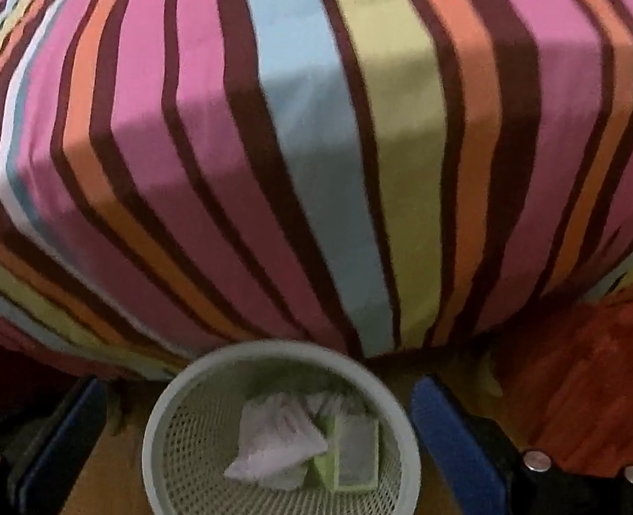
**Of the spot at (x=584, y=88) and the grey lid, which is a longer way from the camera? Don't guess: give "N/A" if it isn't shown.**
N/A

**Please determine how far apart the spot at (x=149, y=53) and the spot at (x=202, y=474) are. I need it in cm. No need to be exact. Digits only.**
41

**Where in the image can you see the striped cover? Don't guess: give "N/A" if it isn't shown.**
(x=286, y=99)

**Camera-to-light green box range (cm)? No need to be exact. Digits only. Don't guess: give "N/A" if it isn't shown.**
38

